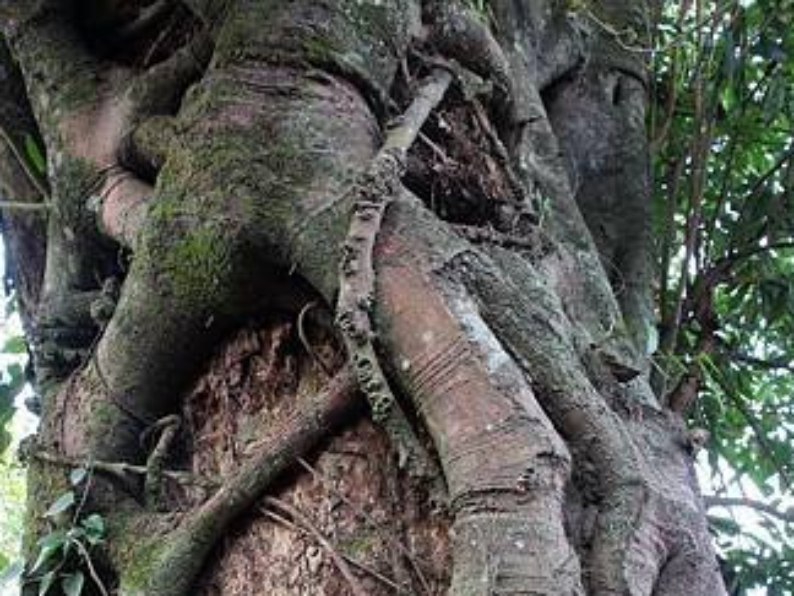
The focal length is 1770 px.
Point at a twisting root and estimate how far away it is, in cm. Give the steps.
Pixel: (361, 256)
Opposite edges: (400, 452), (425, 79)
Size in the image = √((425 - 400)² + (452 - 79)²) = 374 px
True size ≈ 50.1 cm
Distance from the camera = focal length × true size / size in the image = 1770 × 50.1 / 374 = 237.1 cm
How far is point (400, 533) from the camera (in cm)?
232.6
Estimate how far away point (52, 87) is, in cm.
296.8
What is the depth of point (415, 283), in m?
2.339
